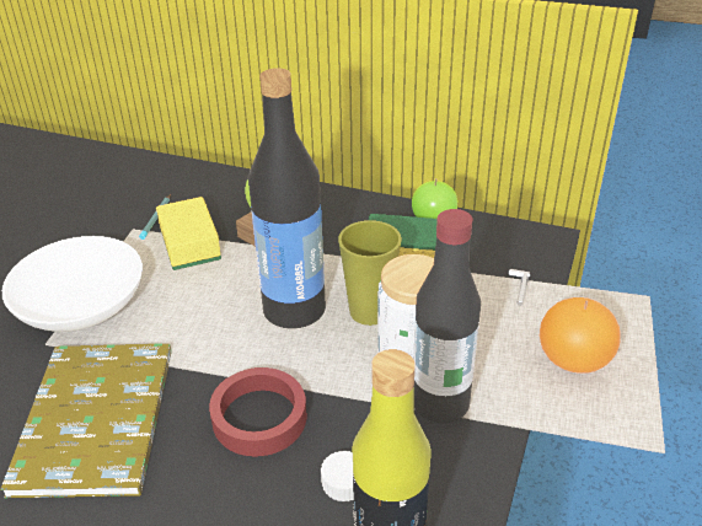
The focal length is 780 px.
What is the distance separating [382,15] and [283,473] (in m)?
0.805

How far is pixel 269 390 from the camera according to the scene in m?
0.834

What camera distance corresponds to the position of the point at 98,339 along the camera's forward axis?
90.0 centimetres

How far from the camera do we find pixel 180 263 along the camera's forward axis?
39.16 inches

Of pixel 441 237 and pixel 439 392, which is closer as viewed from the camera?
pixel 441 237

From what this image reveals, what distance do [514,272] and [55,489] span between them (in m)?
0.577

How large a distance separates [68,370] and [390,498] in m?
0.427

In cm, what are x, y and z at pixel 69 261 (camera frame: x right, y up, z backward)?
(-36.1, 0.2, -98.5)

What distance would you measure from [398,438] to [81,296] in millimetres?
540

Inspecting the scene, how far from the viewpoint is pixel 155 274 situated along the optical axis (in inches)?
39.09

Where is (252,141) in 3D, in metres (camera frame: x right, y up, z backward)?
(-0.193, 0.237, -1.520)

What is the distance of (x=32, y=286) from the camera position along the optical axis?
3.120 feet

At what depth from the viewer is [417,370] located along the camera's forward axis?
2.546 feet

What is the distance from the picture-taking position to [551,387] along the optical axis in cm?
83.5

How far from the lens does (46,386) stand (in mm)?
825

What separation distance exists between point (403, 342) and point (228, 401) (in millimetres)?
194

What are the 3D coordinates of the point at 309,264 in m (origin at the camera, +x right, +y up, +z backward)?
(-0.046, -0.002, -0.862)

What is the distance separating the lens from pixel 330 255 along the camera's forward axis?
3.345 ft

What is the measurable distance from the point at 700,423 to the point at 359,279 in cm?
115.8
